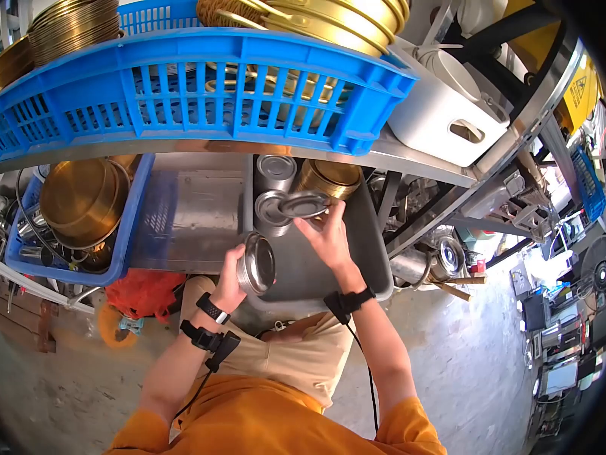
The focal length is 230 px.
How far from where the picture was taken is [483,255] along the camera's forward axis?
1219mm

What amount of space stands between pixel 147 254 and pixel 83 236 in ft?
0.70

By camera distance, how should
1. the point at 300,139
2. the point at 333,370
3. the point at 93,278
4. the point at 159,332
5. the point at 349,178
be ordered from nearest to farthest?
the point at 300,139 → the point at 93,278 → the point at 333,370 → the point at 349,178 → the point at 159,332

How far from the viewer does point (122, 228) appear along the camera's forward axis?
0.39 meters

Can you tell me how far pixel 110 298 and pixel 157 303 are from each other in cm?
22.0

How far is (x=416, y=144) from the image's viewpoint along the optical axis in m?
0.29

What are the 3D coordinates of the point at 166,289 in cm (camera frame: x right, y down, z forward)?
(-48.4, 22.6, 70.9)

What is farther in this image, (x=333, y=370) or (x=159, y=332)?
(x=159, y=332)

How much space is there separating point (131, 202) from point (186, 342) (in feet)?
1.09

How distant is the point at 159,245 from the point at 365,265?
24.86 inches

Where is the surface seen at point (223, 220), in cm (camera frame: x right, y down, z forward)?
(-23.8, -2.0, 66.7)

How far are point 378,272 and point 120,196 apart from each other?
70.1cm

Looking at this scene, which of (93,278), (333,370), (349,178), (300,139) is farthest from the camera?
(349,178)

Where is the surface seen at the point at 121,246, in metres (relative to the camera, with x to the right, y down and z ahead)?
(-0.376, 0.041, 0.376)

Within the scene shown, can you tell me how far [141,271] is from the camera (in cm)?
65.9

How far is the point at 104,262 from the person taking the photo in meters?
0.41

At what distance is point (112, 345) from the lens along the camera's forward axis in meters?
0.74

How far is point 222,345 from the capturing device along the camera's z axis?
0.36 m

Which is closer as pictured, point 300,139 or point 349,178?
point 300,139

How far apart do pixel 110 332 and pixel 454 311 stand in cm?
220.4

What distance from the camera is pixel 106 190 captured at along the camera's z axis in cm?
37.2

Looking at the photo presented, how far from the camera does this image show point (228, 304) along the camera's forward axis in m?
0.36
